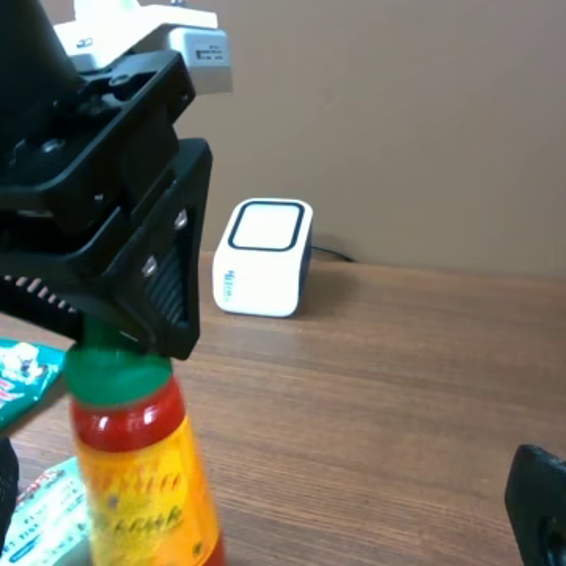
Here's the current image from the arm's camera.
Gripper yanks the package at column 49, row 527 sideways, camera view: which way does it go, right or left?
(A) right
(B) left
=> A
In a mirror-image copy of this picture, where would the bottle at column 135, row 447 be relative to the package at column 49, row 527: right or left?
(A) right
(B) left
=> B
